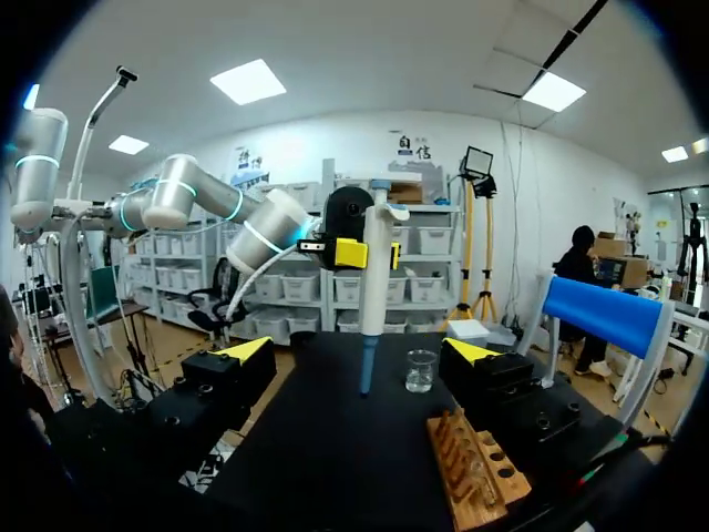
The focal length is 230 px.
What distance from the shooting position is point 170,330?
84.05 inches

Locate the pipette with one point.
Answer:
(376, 278)

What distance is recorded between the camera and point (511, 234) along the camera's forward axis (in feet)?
7.415

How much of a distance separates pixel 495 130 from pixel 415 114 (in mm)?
1024

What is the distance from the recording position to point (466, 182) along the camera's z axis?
1715 millimetres

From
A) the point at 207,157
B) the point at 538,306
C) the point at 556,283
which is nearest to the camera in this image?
the point at 556,283

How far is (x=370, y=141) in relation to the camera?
237.2 cm

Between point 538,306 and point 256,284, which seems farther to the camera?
point 256,284

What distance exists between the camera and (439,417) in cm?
35.0

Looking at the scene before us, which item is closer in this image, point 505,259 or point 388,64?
point 388,64

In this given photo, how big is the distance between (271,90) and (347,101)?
84.8 cm

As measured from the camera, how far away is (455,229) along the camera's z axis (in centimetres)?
212.9

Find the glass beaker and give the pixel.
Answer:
(420, 371)

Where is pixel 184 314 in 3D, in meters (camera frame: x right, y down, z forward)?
(-2.156, 0.683, 2.235)

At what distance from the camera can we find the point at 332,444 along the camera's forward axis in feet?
0.961

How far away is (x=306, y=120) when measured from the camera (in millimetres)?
2440

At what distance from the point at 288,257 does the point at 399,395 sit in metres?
1.776

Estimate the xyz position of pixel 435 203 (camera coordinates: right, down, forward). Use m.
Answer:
(0.673, -0.487, 1.942)

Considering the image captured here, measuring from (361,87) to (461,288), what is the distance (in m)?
2.148
